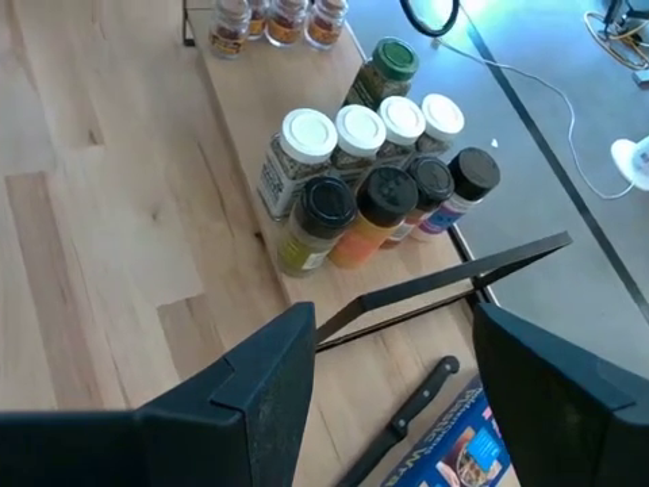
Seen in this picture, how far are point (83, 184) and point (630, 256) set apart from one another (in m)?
2.08

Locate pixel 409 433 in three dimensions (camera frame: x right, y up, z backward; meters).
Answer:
(0.082, -0.184, -0.418)

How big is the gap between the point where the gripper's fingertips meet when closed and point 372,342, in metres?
0.35

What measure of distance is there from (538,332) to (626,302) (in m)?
2.00

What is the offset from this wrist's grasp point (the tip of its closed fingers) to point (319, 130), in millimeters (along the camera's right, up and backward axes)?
(-22, 108, -237)

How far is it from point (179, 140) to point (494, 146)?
165.7cm

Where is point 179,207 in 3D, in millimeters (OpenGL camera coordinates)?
(-145, 36, -451)

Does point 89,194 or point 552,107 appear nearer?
point 89,194

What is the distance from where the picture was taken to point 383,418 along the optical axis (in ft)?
1.38

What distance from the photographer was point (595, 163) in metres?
2.01

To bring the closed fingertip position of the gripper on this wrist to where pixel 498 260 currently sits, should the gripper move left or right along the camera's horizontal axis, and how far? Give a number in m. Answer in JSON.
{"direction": "right", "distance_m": 0.110}

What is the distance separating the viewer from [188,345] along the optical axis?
1.309ft

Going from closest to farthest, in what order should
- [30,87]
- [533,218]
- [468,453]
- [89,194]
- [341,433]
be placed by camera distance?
[468,453], [341,433], [89,194], [30,87], [533,218]

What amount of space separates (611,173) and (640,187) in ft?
0.58

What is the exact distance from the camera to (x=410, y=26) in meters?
2.03

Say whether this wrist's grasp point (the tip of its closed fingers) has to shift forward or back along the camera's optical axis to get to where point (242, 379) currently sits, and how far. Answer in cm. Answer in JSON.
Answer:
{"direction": "back", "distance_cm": 4.0}

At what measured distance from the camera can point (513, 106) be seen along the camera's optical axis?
2009 millimetres

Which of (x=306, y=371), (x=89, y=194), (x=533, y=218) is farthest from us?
(x=533, y=218)

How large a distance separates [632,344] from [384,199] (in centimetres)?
174.8

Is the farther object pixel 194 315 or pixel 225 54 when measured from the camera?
pixel 225 54

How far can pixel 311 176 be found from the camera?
364 mm

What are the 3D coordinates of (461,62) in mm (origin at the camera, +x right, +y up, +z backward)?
(653, 858, -2035)

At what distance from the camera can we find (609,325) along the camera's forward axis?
1.60 meters

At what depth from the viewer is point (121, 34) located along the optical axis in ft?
1.70

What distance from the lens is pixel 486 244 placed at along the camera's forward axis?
5.245 ft

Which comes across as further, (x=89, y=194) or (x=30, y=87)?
(x=30, y=87)

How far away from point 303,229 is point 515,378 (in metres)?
0.26
